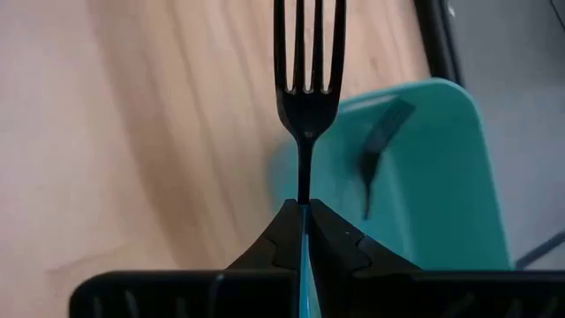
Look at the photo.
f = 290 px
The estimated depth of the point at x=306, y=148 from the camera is 3.9 inches.
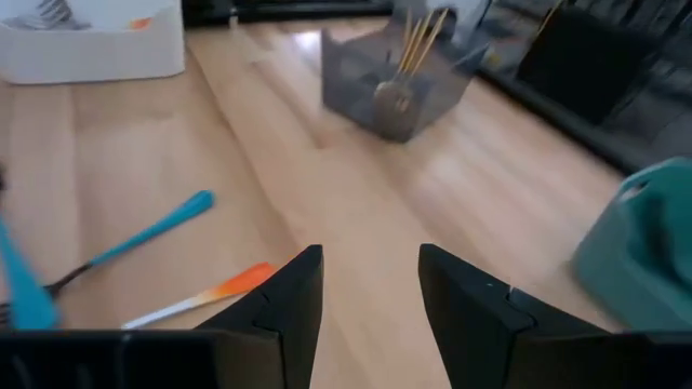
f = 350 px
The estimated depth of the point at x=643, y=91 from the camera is 88.3 inches.
